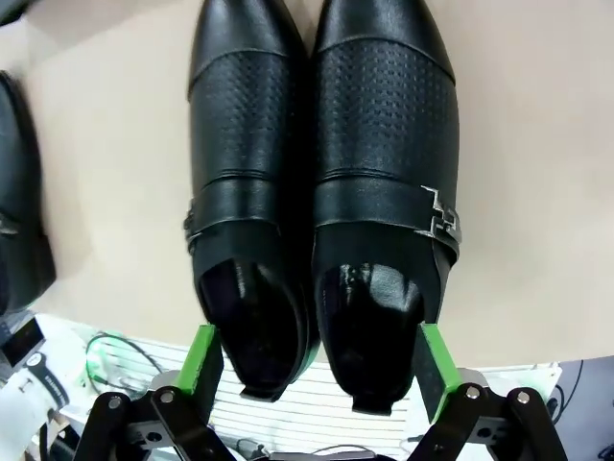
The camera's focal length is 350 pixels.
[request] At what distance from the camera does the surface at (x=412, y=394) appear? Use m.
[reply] 0.474 m
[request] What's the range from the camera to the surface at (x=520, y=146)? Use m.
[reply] 0.196 m
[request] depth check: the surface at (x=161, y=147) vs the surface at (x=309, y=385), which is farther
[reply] the surface at (x=309, y=385)
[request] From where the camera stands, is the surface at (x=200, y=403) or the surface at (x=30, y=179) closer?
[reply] the surface at (x=200, y=403)
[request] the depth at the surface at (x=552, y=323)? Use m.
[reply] 0.239 m
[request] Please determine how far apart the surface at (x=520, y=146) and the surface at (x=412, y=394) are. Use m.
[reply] 0.406 m
